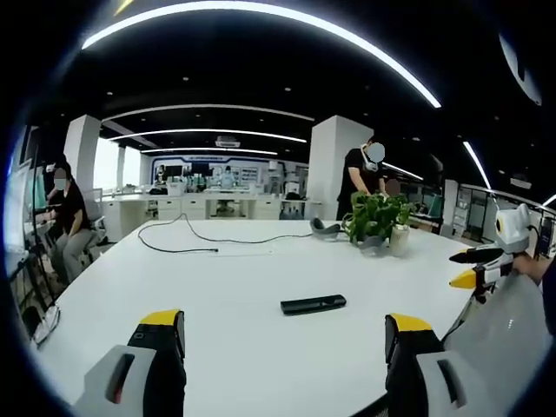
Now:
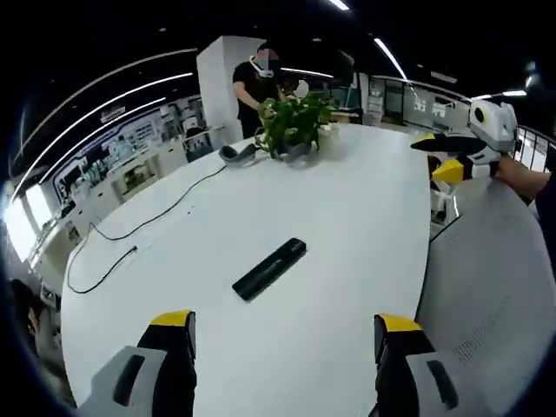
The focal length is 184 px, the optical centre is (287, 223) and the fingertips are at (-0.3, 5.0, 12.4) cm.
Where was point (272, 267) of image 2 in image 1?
[316, 305]
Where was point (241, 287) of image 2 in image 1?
[287, 305]
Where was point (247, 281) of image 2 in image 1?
[293, 304]
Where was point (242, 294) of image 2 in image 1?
[286, 310]
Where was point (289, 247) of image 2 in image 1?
[334, 298]
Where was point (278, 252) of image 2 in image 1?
[324, 298]
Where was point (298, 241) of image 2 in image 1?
[341, 298]
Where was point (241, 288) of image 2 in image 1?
[286, 306]
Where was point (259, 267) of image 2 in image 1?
[306, 300]
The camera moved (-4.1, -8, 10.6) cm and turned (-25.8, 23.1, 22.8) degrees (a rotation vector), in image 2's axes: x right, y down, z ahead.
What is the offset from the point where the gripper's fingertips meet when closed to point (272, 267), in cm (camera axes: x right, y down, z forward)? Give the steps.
Same point in image 1: (316, 305)
Lens distortion: too large to triangulate
Depth by eye ≈ 30.3 cm
Right of the camera ≈ -2.6 cm
Down from the camera ≈ 7.5 cm
Offset = (right, down, depth) − fingertips = (-2.6, 7.5, 30.3) − (-0.3, 5.0, 12.4) = (-2.3, 2.5, 17.9) cm
Between the fingers? no
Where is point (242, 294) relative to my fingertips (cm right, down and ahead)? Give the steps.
Same point in image 1: (286, 310)
Lens distortion: small
Corrected for the turn = (286, 310) rotated by (25.8, -23.1, -22.8) degrees = (230, 233)
Shift in y = 233 − 294 = -61 px
Pixels from centre = 233 − 223 = 10 px
Depth = (focal length × move down − pixels from centre × move ahead) ÷ shift = (184 × (-8) − 10 × 10.6) ÷ (-61) = (-1472 − 106) ÷ (-61) = -1578 ÷ (-61) = 25.9 cm
Right of the camera ≈ -6.8 cm
Down from the camera ≈ 10.9 cm
Offset = (right, down, depth) − fingertips = (-6.8, 10.9, 25.9) − (-0.3, 5.0, 12.4) = (-6.5, 5.9, 13.5) cm
Between the fingers? no
